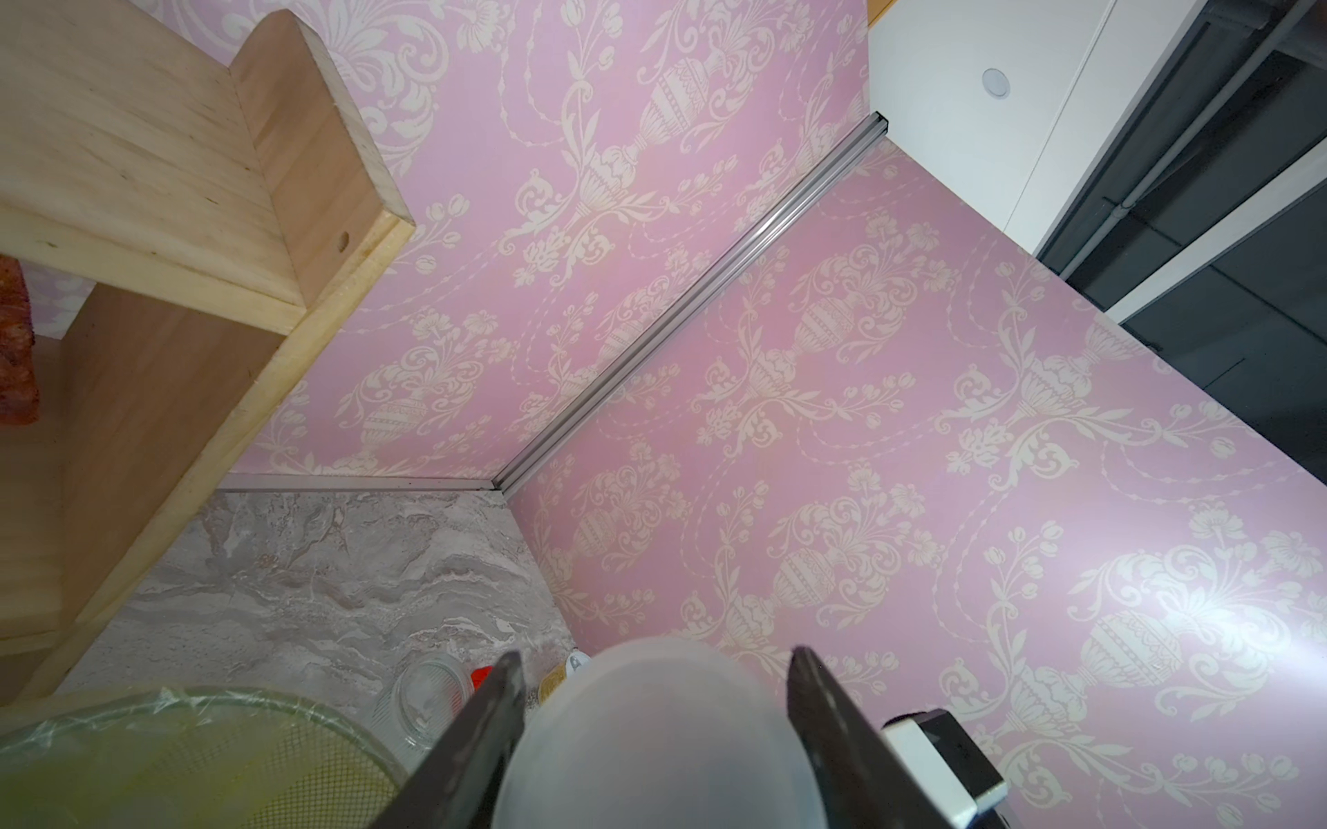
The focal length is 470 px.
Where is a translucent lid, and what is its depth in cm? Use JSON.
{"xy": [661, 740], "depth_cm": 7.6}
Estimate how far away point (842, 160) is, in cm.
79.2
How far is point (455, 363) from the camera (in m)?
0.66
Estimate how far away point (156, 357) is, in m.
0.24
